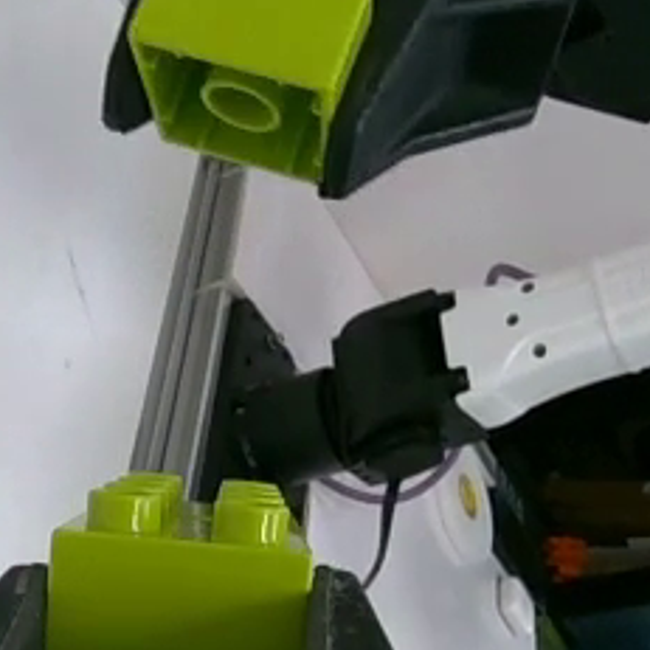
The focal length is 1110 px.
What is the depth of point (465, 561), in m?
1.00
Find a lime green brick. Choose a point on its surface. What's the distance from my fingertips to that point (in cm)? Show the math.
Where the fingertips would meet: pixel (143, 604), depth ≈ 14.9 cm
Lime green brick: pixel (249, 35), depth ≈ 16.0 cm
Ahead = object depth - fingertip depth = 16.0 - 14.9 = 1.1 cm
Right of the fingertips ≈ 1.5 cm
Down from the fingertips ≈ -8.1 cm
Total distance = √(ahead² + right² + down²) = √(1.1² + 1.5² + (-8.1)²) = 8.3 cm
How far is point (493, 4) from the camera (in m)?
0.20
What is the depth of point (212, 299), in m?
0.69
